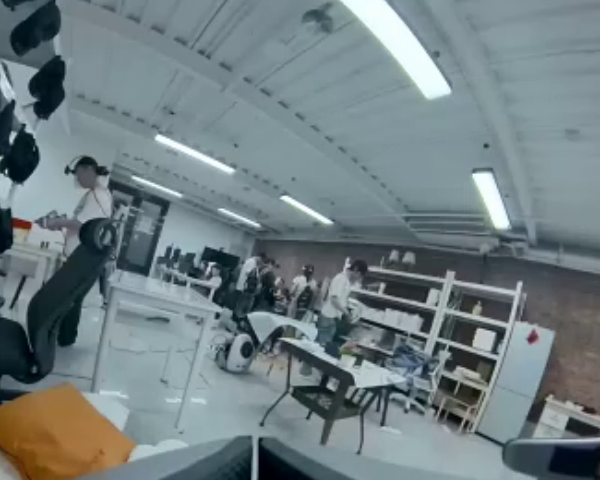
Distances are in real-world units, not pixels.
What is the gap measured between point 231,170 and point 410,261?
3.344 meters

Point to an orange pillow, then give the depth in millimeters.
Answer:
(52, 432), 484 millimeters

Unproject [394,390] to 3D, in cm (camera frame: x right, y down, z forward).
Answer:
(145.5, 213.3, 369.0)

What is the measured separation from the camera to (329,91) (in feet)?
9.005

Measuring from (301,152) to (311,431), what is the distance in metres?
3.514

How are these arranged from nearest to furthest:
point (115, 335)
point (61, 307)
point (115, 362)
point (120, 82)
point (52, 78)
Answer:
point (61, 307) → point (52, 78) → point (115, 362) → point (115, 335) → point (120, 82)

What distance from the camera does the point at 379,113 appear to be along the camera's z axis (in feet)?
9.362

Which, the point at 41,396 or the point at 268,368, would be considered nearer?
the point at 41,396

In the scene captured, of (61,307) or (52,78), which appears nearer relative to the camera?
(61,307)

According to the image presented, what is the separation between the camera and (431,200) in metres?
4.230

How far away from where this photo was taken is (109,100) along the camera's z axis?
3439 mm

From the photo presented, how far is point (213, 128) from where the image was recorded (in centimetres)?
391.0

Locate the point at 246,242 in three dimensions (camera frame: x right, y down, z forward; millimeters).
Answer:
(-1171, 43, 6138)

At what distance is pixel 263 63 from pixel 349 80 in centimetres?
80.7

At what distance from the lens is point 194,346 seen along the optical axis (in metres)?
3.210

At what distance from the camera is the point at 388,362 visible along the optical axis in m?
2.606

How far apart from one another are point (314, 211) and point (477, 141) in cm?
304.4

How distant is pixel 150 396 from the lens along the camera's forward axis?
1.574 metres
